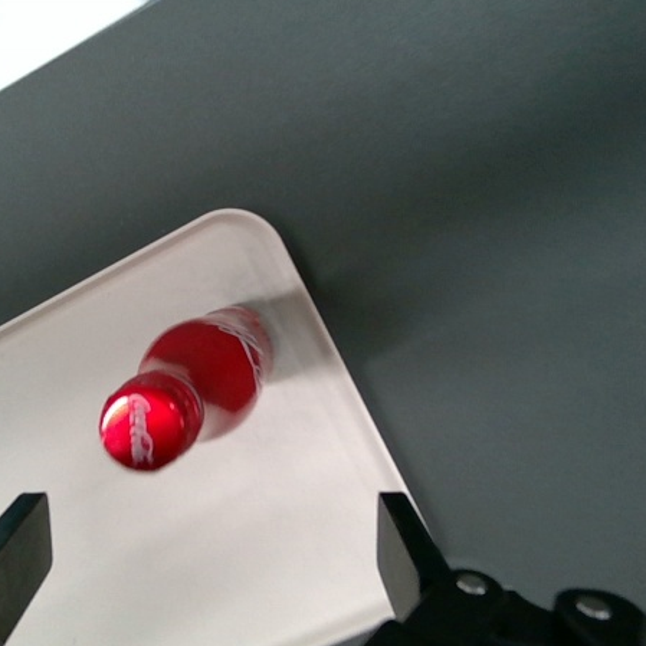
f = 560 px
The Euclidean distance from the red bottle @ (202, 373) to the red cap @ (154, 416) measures 0.04 m.
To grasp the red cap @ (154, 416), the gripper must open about 0.03 m.
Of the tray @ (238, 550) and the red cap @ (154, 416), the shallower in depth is the red cap.
